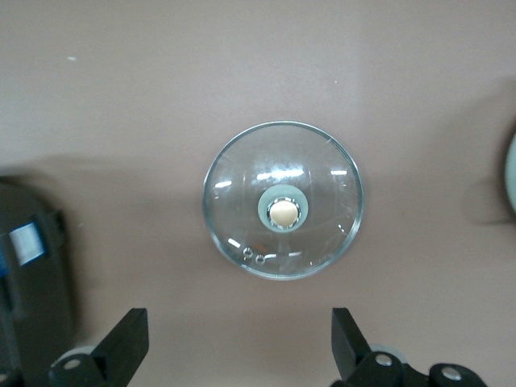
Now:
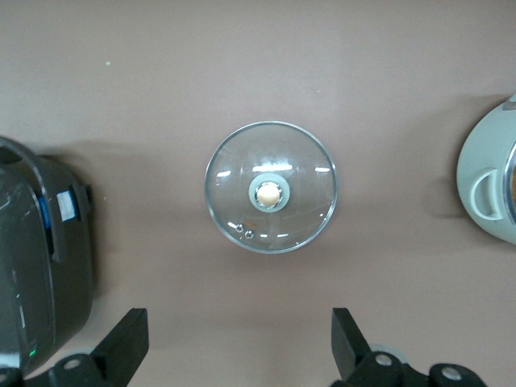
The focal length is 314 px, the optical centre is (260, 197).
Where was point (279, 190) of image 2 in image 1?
[296, 206]
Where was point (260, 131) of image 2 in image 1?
[267, 134]
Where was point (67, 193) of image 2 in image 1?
[28, 226]
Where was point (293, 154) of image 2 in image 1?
[309, 158]
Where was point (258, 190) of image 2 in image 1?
[271, 208]
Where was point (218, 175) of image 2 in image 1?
[217, 187]
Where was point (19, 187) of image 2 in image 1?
out of view
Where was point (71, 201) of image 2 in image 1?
[35, 236]
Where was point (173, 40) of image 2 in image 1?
[153, 25]
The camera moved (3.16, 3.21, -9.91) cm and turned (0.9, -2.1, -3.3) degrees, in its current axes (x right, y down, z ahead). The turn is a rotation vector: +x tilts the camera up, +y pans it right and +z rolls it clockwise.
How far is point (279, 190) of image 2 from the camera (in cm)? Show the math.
Same point in image 1: (296, 206)
Lens distortion: small
With the camera's turn undone = (296, 206) rotated by (-0.9, 2.1, 3.3) degrees = (307, 213)
Disparity in x = 307 - 279 = 28 px
Pixels from centre = 307 - 260 = 47 px
Depth = (focal length * move right - pixels from centre * move ahead) / disparity = (314 * 3.16 - 47 * (-9.91)) / 28 = (992.24 - (-465.77)) / 28 = 1458.01 / 28 = 52.1 cm
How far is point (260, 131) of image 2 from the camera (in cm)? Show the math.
Same point in image 1: (267, 134)
Lens distortion: small
With the camera's turn undone = (267, 134) rotated by (-0.9, 2.1, 3.3) degrees = (282, 140)
Disparity in x = 282 - 260 = 22 px
Pixels from centre = 282 - 260 = 22 px
Depth = (focal length * move right - pixels from centre * move ahead) / disparity = (314 * 3.16 - 22 * (-9.91)) / 22 = (992.24 - (-218.02)) / 22 = 1210.26 / 22 = 55.0 cm
